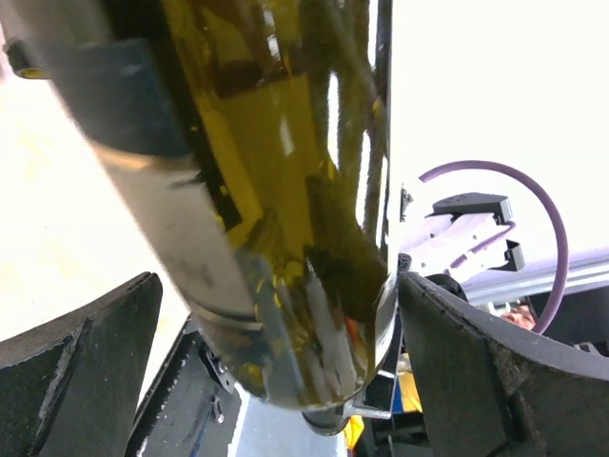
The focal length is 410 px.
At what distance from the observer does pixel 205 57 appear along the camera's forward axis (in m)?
0.064

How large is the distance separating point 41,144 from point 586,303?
1.213 m

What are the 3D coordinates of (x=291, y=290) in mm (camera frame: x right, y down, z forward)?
(-4, 16, 107)

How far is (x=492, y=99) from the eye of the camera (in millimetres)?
688

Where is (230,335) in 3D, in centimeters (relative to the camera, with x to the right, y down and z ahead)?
(-2.2, 3.2, 12.0)

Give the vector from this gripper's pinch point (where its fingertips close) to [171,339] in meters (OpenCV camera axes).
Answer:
(-0.119, 0.088, 0.240)

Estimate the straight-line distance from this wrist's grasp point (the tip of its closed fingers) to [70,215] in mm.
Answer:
227

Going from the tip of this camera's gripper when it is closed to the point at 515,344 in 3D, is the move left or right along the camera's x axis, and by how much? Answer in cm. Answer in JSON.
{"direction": "right", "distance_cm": 5.2}

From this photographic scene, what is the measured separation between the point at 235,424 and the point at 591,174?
2.282 feet

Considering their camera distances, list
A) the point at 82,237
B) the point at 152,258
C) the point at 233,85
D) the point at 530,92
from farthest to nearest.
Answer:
the point at 530,92
the point at 152,258
the point at 82,237
the point at 233,85

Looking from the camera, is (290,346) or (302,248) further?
(290,346)

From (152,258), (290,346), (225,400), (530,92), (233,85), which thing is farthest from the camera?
(530,92)

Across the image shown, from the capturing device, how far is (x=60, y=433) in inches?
3.08

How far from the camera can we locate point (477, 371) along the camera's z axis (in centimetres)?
9.1

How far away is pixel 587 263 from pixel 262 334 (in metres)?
0.861

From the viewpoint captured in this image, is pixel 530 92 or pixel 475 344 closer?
pixel 475 344

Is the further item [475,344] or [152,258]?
[152,258]

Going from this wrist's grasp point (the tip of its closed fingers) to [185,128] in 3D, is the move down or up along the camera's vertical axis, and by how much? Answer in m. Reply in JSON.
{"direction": "up", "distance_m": 0.037}

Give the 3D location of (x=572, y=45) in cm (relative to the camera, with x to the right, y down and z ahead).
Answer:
(40.2, -27.6, 64.0)

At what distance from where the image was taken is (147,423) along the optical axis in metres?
0.323

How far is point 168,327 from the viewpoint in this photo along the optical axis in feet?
1.275

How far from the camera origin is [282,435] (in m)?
0.579

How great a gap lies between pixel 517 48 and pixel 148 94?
734 mm

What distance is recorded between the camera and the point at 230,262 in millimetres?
95

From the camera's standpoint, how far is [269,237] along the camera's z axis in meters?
0.093

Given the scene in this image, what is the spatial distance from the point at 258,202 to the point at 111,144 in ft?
0.099

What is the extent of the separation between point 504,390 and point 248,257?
0.059 m
